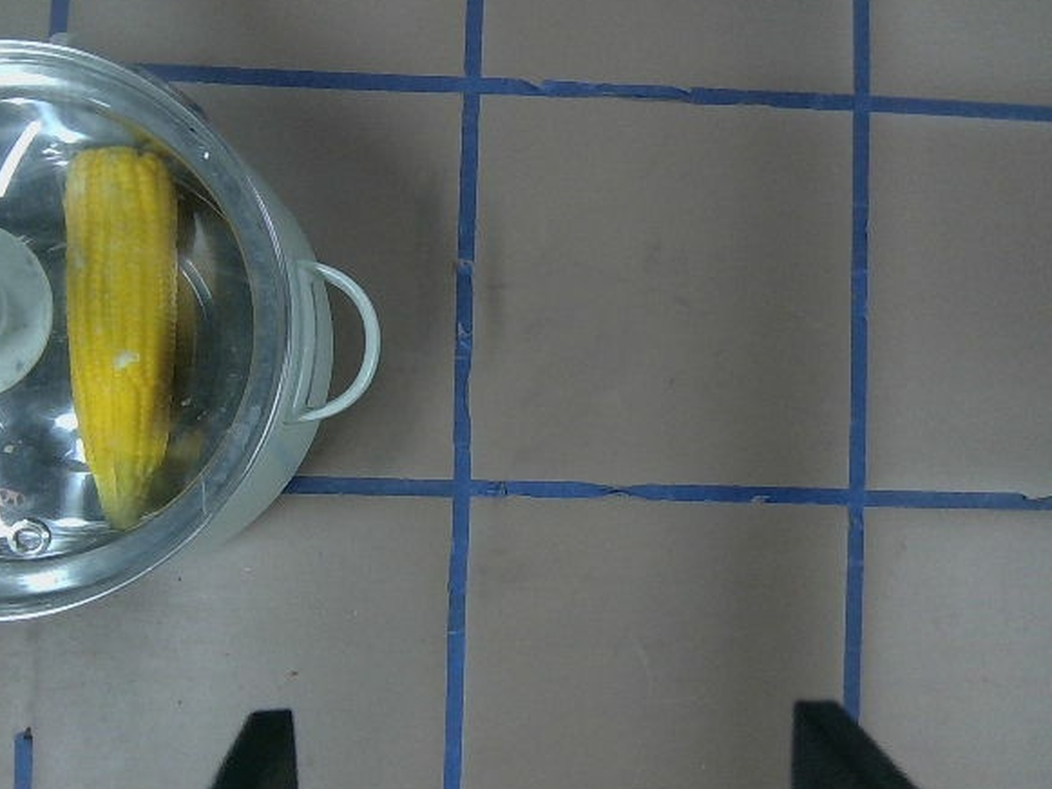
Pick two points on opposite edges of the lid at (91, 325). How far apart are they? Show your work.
Physical span ~ 23.3 cm
Edges: (91, 57), (91, 596)
Span in the image = 596 - 57 = 539 px
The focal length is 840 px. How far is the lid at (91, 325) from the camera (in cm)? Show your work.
Distance = focal length * physical span / span in the image = 840 * 23.3 / 539 = 36.3 cm
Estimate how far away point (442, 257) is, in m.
0.50
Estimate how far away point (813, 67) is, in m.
0.51
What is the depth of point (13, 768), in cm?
48.1
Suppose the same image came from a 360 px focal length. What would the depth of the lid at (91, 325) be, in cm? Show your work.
Distance = focal length * physical span / span in the image = 360 * 23.3 / 539 = 15.6 cm
